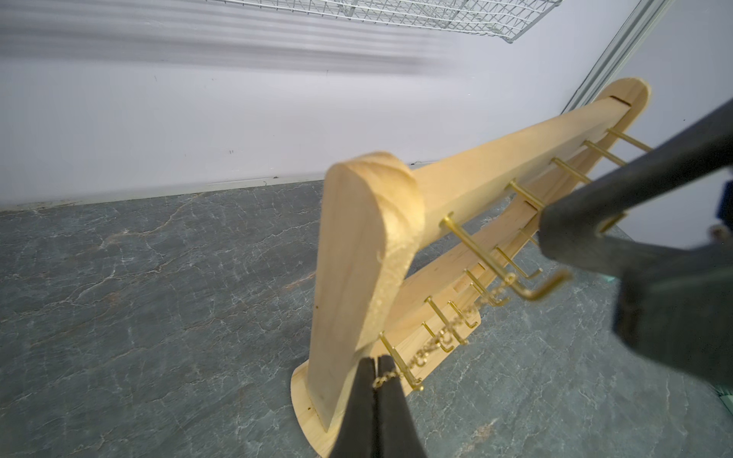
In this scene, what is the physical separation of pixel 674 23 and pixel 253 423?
93.5 cm

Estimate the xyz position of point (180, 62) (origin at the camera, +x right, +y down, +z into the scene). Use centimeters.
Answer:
(-24.3, -19.6, 33.0)

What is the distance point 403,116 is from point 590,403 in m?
0.489

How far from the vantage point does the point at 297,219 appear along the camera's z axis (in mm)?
414

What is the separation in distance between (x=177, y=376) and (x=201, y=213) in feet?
0.699

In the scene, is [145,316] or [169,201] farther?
[169,201]

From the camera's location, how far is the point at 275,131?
0.432 meters

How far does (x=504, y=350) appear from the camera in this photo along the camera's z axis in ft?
1.118

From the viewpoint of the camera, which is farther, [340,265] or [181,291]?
[181,291]

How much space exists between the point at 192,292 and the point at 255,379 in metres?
0.130

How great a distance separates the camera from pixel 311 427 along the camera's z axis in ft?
0.821

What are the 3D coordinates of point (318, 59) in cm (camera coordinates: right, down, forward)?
(-7.6, -23.2, 38.3)

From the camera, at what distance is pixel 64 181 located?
0.370m

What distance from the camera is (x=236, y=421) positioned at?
246 mm

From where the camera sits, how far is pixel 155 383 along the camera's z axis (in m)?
0.253

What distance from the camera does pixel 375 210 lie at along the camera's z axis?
0.061m

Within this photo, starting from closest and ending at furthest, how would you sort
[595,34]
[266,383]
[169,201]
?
1. [266,383]
2. [169,201]
3. [595,34]

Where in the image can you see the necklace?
(456,328)

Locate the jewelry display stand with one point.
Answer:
(357, 257)
